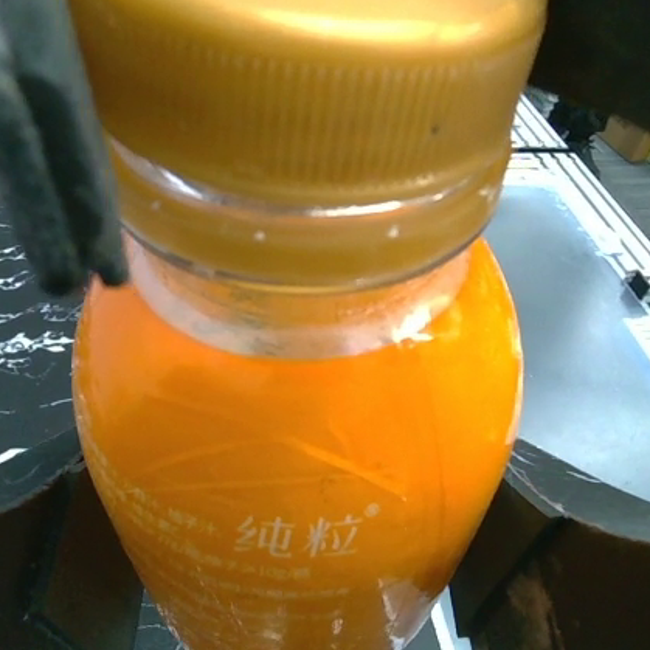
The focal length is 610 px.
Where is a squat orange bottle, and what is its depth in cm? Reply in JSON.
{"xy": [298, 379], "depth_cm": 6.5}
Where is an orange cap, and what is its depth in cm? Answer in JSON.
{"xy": [329, 89], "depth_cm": 4.4}
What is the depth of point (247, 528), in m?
0.071
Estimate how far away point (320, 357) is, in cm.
6.5
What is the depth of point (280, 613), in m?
0.083
